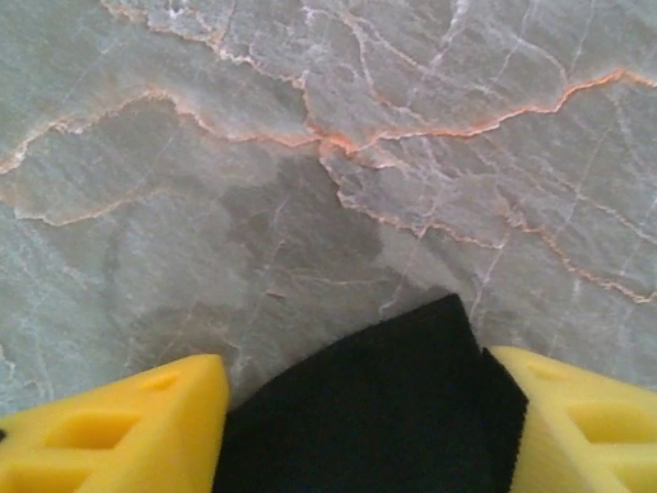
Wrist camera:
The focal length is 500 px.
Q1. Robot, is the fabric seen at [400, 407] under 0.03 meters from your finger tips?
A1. Yep.

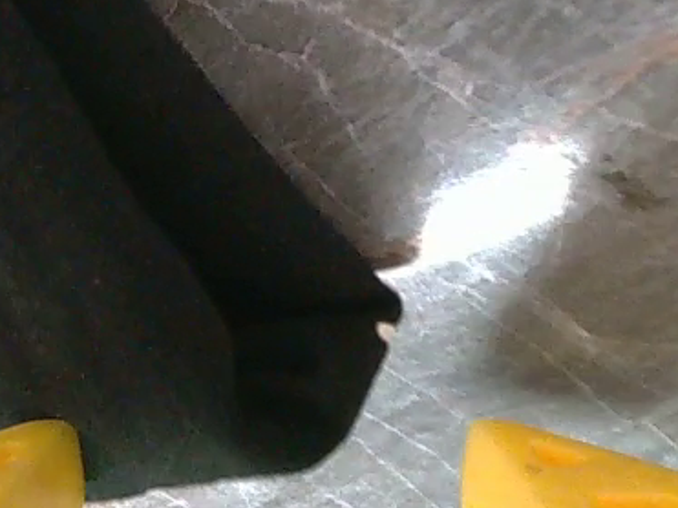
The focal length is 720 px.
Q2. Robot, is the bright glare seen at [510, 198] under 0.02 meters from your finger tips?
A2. Nope.

